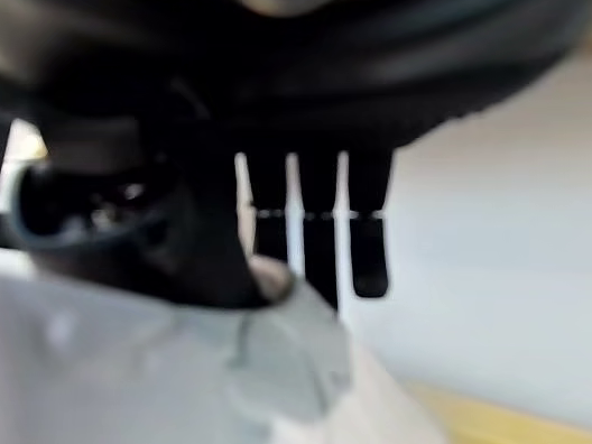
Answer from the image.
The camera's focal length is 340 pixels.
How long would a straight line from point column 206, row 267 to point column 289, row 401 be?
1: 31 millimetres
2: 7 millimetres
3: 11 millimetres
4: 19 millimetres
1
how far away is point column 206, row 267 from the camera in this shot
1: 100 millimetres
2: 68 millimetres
2
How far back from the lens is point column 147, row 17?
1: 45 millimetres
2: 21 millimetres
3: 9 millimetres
1
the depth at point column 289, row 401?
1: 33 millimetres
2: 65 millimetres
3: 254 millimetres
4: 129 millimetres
2
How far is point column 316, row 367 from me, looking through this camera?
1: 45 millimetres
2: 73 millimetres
2
